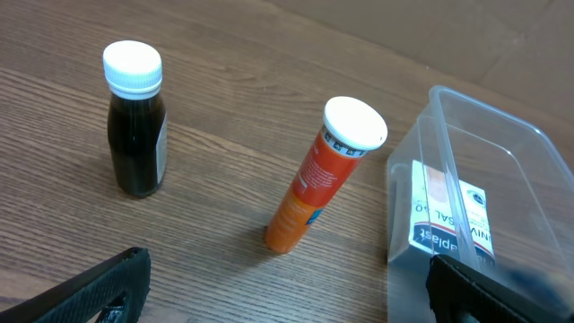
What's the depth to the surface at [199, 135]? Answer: Its depth is about 28.4 centimetres.
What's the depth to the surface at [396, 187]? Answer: Its depth is about 29.9 centimetres.
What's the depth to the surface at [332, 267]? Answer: Its depth is about 23.9 centimetres.
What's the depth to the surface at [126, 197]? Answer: Its depth is about 22.3 centimetres.
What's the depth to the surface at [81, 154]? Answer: Its depth is about 23.4 centimetres.
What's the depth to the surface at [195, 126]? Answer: Its depth is about 29.0 centimetres.
